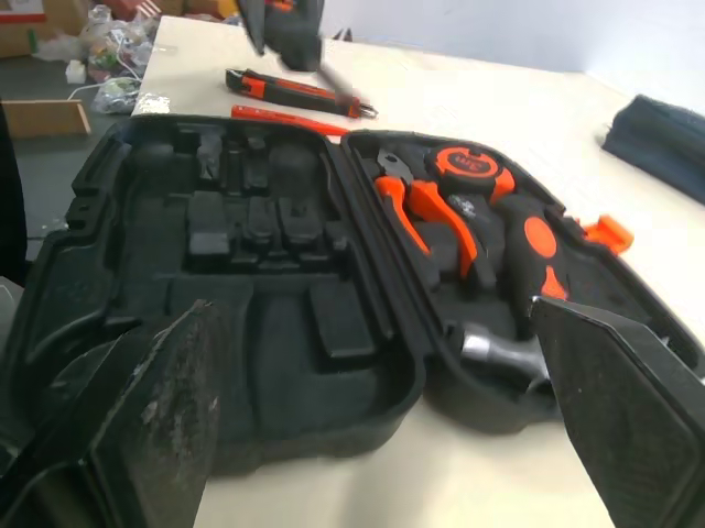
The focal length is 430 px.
Between the point at [119, 128] and the utility knife at pixel [288, 89], the one more in the foreground is the point at [119, 128].
Seen from the camera, the point at [510, 405] lies at a depth of 169 millimeters.
Between the point at [217, 356] and the point at [311, 50], the one lying at greater depth is the point at [311, 50].
Comparing the point at [197, 85] and the point at [75, 278], the more distant object is the point at [197, 85].
The z-distance from the camera to the point at [41, 286] is 173 millimeters.
Taking depth into account, the point at [41, 286] and the utility knife at pixel [288, 89] are 333 millimeters apart.
